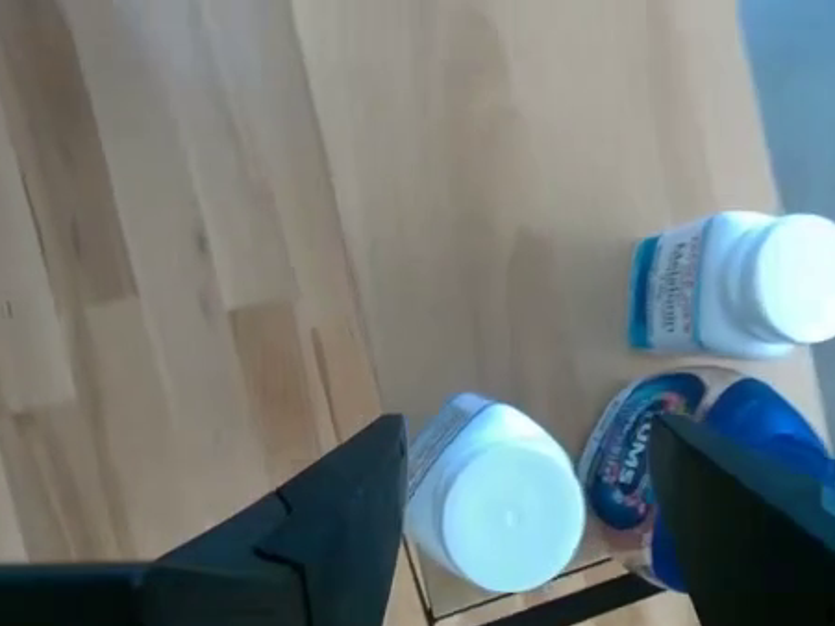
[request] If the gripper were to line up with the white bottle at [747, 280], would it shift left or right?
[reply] Right
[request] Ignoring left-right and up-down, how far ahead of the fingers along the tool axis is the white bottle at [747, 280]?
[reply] 0.077 meters
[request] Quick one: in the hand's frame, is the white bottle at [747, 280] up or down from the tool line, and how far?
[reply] Up 0.009 meters
